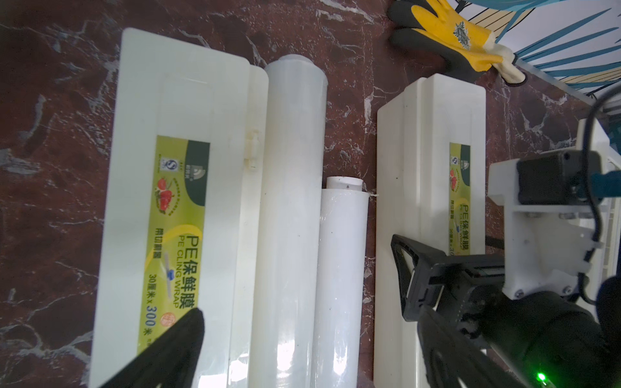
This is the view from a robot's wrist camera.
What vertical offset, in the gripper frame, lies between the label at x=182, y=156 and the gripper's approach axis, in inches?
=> 1.8 up
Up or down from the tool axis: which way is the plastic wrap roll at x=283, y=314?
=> down
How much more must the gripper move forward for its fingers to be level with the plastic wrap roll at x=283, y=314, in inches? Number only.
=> 2.4
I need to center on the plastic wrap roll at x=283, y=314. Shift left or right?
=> left
